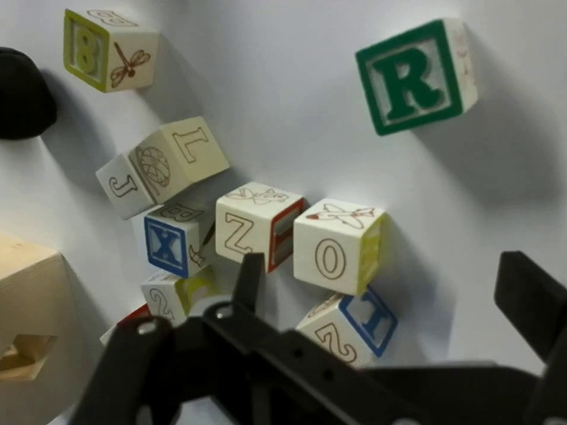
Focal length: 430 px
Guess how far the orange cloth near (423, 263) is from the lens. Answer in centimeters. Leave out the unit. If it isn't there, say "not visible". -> not visible
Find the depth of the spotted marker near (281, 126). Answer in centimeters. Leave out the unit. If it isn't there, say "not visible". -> not visible
Need depth of point (394, 42) from the camera. Answer in centimeters. Leave out the unit. -> 13.7
Point to a blue-edged cube. If it isn't there, say "not visible". -> (355, 327)
Seen from the camera, which is farther off, point (453, 231) or point (146, 162)? -> point (146, 162)
